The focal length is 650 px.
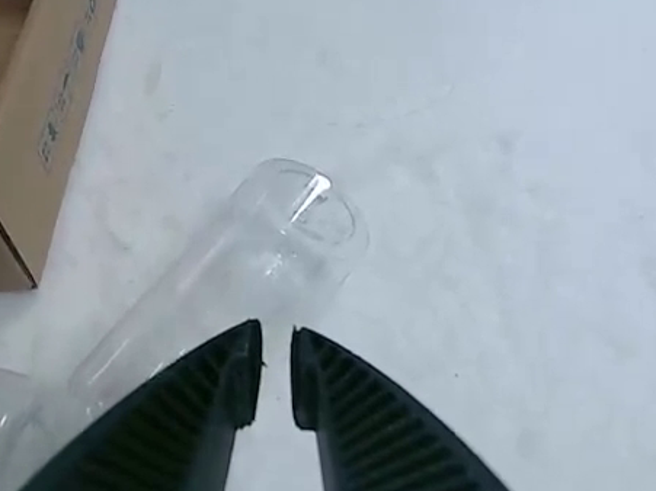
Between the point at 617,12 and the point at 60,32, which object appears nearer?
the point at 60,32

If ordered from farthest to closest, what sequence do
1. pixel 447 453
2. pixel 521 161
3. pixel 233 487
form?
pixel 521 161
pixel 233 487
pixel 447 453

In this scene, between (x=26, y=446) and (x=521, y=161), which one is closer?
(x=26, y=446)

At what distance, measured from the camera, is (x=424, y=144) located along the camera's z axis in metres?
0.26

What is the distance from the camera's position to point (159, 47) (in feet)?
0.92

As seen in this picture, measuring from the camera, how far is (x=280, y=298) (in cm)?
21.5

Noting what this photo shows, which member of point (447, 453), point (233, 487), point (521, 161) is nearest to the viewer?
point (447, 453)

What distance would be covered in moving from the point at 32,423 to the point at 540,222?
0.18 meters

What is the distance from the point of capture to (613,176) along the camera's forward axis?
0.26 meters

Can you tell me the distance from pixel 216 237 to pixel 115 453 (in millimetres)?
137

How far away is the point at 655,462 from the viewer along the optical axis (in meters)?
0.19

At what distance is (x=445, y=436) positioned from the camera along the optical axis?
3.97 inches

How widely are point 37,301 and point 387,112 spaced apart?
0.492 ft

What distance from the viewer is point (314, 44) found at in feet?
0.94

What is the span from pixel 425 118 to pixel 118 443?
0.20m

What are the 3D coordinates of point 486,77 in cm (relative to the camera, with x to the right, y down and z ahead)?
(6.7, -7.2, 28.2)

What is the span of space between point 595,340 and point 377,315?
7.0cm

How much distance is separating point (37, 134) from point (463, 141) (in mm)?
156

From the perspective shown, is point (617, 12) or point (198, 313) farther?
point (617, 12)

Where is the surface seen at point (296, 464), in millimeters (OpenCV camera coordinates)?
(-9, 63, 188)

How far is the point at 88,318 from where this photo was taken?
208 millimetres

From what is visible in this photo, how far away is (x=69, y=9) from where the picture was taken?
23.2 centimetres

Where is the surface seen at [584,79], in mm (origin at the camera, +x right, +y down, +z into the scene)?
(109, -71, 285)
